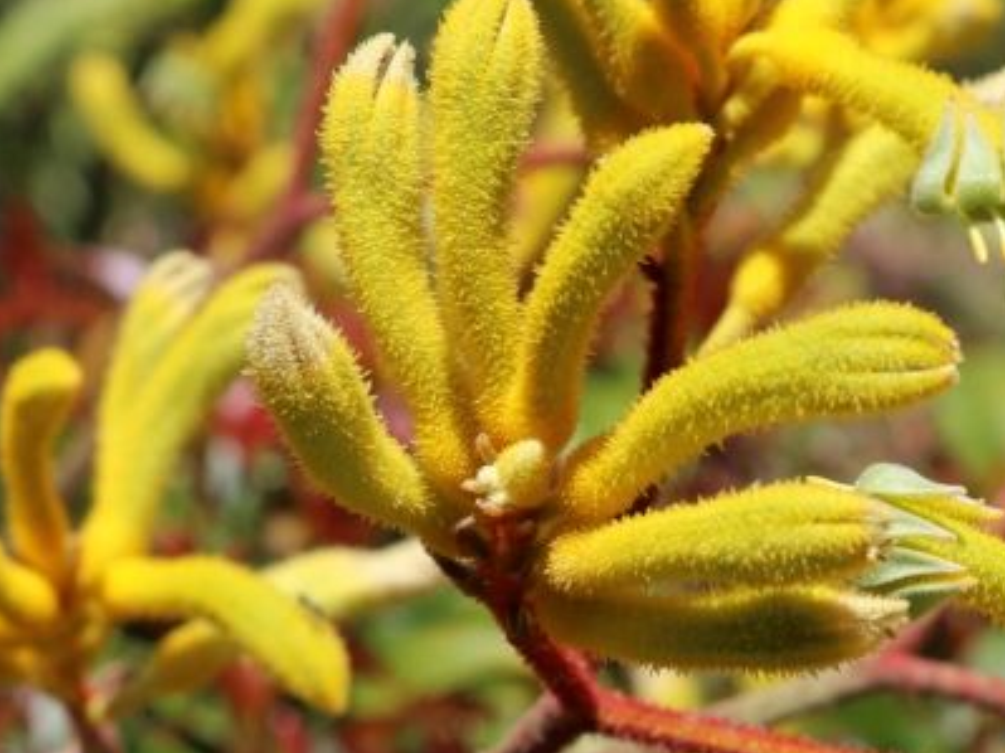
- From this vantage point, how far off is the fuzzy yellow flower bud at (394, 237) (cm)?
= 29.3
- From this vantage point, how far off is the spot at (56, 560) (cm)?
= 35.8
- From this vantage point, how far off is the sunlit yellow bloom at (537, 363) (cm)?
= 29.6
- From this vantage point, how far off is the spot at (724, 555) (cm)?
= 28.6
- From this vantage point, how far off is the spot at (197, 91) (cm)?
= 57.4
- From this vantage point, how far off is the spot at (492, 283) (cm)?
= 29.4
